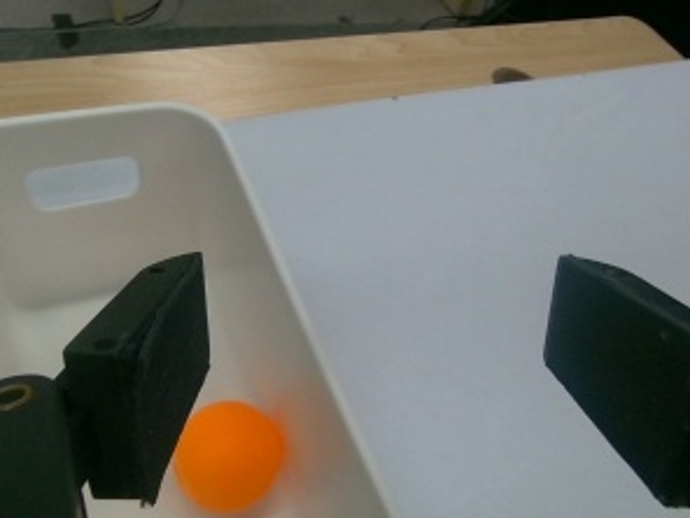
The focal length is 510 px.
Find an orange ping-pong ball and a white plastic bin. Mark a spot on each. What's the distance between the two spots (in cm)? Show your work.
Orange ping-pong ball: pixel (231, 444), depth ≈ 19.2 cm
White plastic bin: pixel (59, 180), depth ≈ 27.2 cm
Gap across the image ≈ 15.9 cm
Depth gap = 27.2 − 19.2 = 8.0 cm
Straight-line distance = √(gap across the image² + depth gap²) = √(15.9² + 8.0²) = 17.8 cm
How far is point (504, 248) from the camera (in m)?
0.314
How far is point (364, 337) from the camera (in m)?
0.263
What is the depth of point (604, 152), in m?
0.390
